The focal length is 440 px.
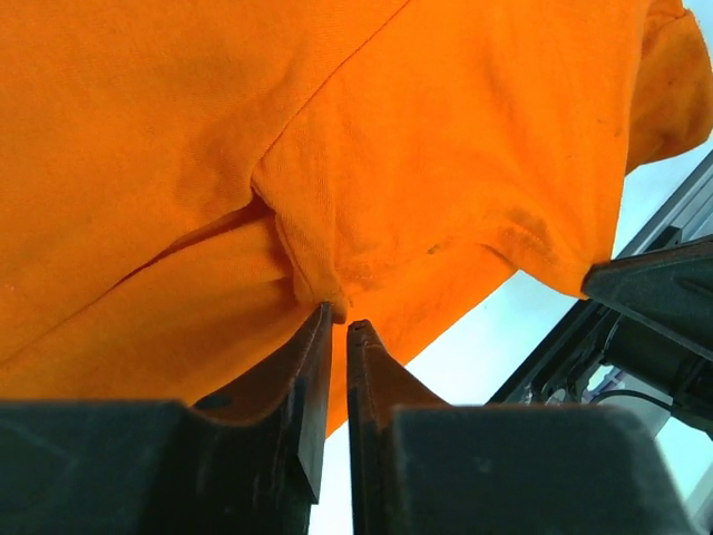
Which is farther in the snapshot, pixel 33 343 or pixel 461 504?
pixel 33 343

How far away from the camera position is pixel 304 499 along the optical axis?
0.09m

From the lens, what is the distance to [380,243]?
15.1cm

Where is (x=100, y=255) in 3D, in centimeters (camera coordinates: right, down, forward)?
(-6.4, -0.4, 10.8)

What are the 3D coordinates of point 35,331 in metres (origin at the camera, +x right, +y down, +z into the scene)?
(-0.078, 0.014, 0.104)

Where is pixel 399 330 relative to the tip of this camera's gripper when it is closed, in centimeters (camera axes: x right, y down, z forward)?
(2.3, 0.6, 3.8)

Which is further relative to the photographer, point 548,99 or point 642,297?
point 642,297

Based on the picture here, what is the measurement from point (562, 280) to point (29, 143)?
0.20m

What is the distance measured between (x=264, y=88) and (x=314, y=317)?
0.07 metres

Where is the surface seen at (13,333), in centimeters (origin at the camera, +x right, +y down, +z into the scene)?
(-8.1, 1.4, 10.1)

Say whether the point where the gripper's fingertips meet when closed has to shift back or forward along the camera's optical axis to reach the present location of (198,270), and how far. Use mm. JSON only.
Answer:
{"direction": "back", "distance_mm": 24}

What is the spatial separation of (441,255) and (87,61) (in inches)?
5.51

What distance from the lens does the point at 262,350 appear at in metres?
0.15

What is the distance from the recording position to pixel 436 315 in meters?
0.20

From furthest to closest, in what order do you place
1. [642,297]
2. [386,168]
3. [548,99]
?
1. [642,297]
2. [548,99]
3. [386,168]

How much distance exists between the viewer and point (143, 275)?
11.7 centimetres

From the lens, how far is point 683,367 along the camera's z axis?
309 millimetres

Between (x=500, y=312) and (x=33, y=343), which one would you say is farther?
(x=500, y=312)

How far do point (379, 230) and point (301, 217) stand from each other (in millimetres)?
31

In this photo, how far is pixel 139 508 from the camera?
0.03 m

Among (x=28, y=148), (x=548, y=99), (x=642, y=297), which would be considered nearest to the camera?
(x=28, y=148)

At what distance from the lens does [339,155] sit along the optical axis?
129 mm

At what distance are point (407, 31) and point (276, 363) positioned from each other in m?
0.10

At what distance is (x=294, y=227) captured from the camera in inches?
5.08

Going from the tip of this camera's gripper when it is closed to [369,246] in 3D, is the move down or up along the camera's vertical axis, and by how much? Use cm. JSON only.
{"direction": "up", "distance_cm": 2.8}

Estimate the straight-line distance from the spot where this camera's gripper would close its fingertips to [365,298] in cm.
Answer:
2.6

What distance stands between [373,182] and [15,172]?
0.09 meters
